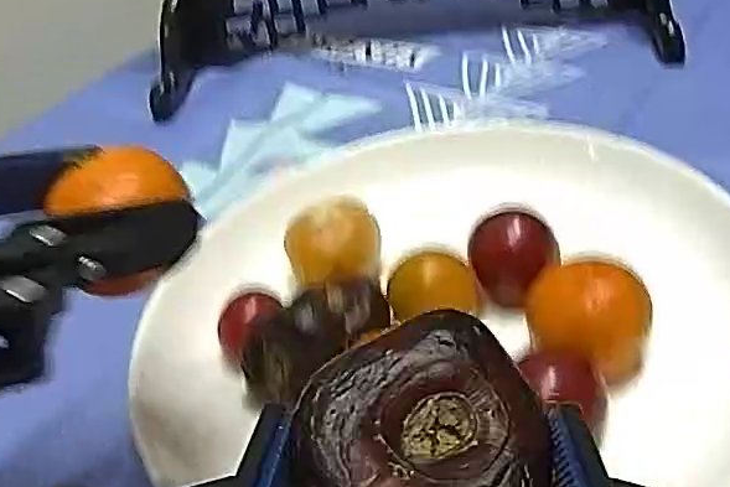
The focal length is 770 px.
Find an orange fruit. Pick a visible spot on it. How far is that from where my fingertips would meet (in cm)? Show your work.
Where the fingertips would meet: pixel (431, 442), depth ≈ 12.9 cm
Orange fruit: pixel (589, 307), depth ≈ 26.0 cm
Forward = object depth - fingertip depth = 26.0 - 12.9 = 13.1 cm
Right of the fingertips ≈ 5.6 cm
Down from the fingertips ≈ -1.0 cm
Total distance = sqrt(forward^2 + right^2 + down^2) = sqrt(13.1^2 + 5.6^2 + (-1.0)^2) = 14.3 cm
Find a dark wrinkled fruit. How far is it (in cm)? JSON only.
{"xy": [417, 441], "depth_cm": 10.8}
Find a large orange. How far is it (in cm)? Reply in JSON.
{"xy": [113, 179], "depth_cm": 19.2}
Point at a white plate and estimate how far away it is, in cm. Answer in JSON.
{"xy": [699, 425], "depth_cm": 24.8}
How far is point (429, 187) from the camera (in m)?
0.38
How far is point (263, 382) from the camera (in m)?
0.28
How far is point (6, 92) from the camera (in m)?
1.29
